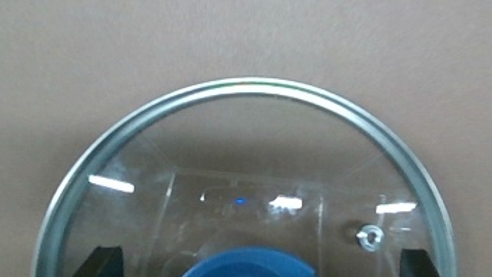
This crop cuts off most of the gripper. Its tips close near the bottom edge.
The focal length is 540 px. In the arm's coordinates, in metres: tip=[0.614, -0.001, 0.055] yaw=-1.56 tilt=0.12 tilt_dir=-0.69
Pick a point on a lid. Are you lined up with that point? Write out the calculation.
Lid: at (225, 165)
Where the gripper would land: (262, 254)
Error right in the picture ≈ -0.014 m
Error up in the picture ≈ 0.019 m
Picture right, in the arm's axes = (cos(yaw), sin(yaw)) = (cos(-1.56), sin(-1.56)) = (0.011, -1.000)
Picture up, in the arm's axes = (-sin(yaw), cos(yaw)) = (1.000, 0.011)
Move = error right * picture right + error up * picture up = -0.014 * (0.011, -1.000) + 0.019 * (1.000, 0.011) = (0.019, 0.014) m
Goal = tip + move = (0.614, -0.001) + (0.019, 0.014) = (0.633, 0.013) m
Distance to move = sqrt(0.019^2 + 0.014^2) = 0.024 m
Lined up (within 0.02 m)? 0.024 >= 0.02, so no
